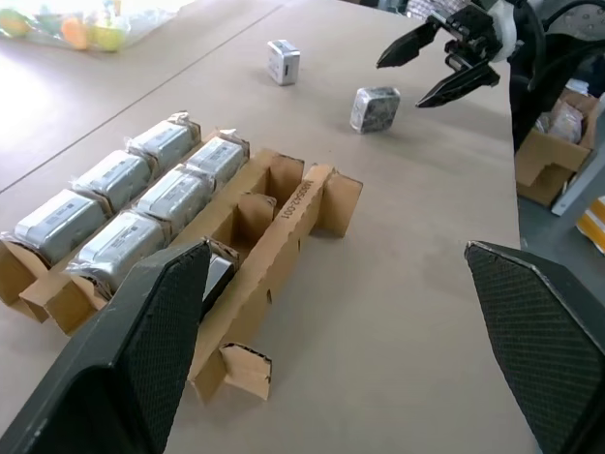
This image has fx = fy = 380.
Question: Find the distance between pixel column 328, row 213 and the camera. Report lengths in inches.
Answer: 11.0 inches

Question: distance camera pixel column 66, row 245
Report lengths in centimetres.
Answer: 20.7 centimetres

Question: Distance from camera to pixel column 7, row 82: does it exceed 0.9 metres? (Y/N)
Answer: N

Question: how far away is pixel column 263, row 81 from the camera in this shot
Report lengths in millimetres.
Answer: 441 millimetres

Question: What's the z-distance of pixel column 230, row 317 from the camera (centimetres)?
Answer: 18.9 centimetres

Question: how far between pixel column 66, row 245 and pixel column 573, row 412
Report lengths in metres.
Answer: 0.226 metres

